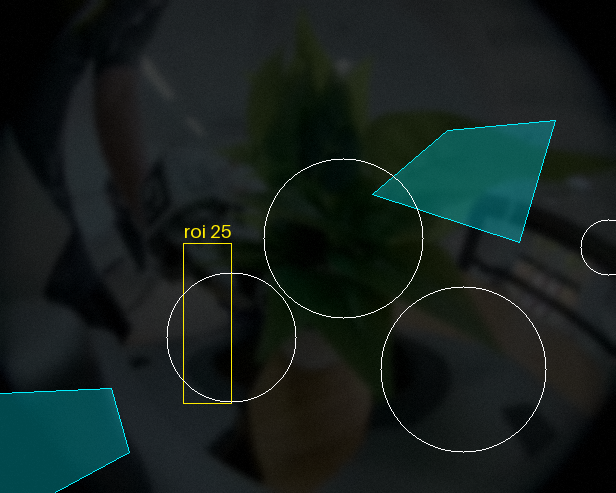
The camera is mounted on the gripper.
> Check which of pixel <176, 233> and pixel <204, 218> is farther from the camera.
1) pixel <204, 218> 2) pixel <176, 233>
1
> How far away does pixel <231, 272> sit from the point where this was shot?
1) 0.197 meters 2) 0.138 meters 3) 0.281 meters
2
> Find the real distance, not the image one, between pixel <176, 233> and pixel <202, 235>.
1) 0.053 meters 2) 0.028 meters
2
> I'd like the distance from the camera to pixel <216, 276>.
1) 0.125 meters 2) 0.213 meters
1
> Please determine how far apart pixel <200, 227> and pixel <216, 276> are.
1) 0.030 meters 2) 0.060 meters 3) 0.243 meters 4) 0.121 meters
2
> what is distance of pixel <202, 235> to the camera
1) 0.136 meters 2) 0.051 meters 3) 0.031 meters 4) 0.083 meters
1
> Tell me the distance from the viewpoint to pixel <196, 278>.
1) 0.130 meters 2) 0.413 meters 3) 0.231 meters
1
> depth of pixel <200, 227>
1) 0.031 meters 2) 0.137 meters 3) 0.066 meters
2
